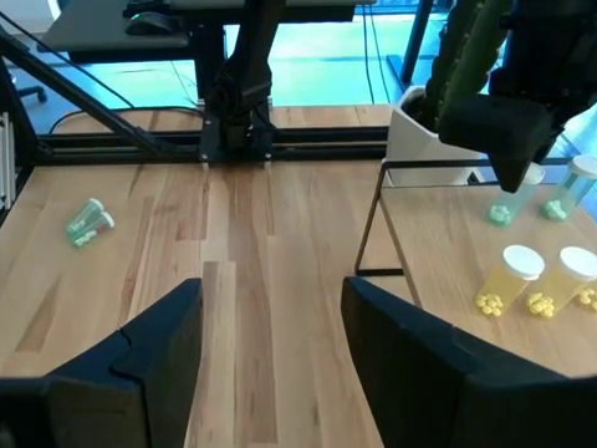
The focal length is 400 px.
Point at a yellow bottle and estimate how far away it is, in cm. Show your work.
Pixel: (576, 269)
Edge pixels: (527, 307), (592, 253)
Apparent span = √((592 - 527)² + (307 - 253)²) = 85 px
True span ≈ 6.3 cm
Depth = focal length · true span / apparent span = 400 · 6.3 / 85 = 29.6 cm
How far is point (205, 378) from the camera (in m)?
0.438
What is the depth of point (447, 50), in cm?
47.8
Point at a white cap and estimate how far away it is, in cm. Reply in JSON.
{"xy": [524, 263], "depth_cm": 28.0}
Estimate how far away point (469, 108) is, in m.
0.298
